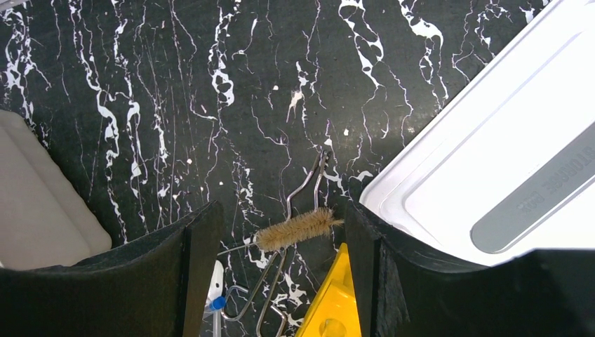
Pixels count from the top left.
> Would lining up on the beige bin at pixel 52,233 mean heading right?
Nope
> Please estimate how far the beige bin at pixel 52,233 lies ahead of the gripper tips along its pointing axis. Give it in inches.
3.2 inches
